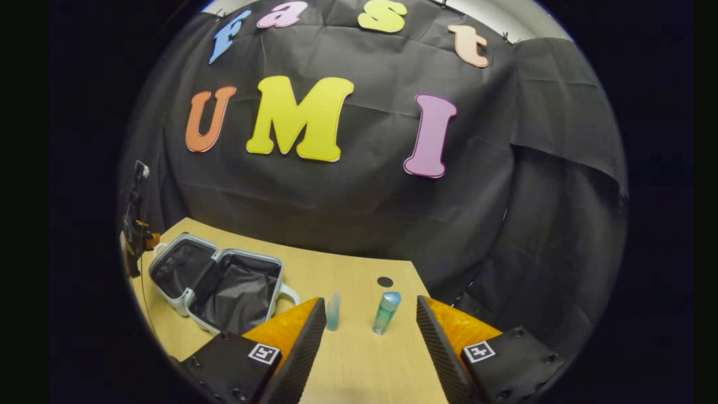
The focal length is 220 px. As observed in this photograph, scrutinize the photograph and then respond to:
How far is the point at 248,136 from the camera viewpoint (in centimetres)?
70.2

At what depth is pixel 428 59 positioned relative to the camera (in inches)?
25.51

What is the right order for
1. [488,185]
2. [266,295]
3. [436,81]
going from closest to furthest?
[266,295] → [436,81] → [488,185]

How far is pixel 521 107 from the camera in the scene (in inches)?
28.28

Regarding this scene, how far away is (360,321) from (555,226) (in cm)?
81.6

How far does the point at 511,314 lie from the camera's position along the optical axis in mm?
684

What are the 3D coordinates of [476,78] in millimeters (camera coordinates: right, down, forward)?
(453, -575, 661)

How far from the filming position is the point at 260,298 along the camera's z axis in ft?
1.55

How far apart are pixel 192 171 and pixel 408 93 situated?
0.91 meters

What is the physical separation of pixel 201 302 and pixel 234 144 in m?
0.61

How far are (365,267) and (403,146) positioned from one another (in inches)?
19.86

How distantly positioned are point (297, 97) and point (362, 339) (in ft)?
2.82

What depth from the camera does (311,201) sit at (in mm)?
763

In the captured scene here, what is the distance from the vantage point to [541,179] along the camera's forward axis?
69.1 centimetres

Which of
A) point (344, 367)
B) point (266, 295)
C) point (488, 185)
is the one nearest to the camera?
point (344, 367)

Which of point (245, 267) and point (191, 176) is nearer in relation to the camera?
point (245, 267)

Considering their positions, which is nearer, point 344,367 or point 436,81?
point 344,367

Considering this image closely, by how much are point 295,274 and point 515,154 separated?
105.9 centimetres

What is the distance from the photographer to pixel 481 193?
82.6 centimetres

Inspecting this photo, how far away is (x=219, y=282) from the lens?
19.58 inches

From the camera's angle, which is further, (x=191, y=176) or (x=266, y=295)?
(x=191, y=176)

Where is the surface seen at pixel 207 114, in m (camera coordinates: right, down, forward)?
(-0.614, -0.423, 0.679)

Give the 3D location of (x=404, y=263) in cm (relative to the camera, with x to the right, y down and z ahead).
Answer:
(18.4, 28.2, 85.5)
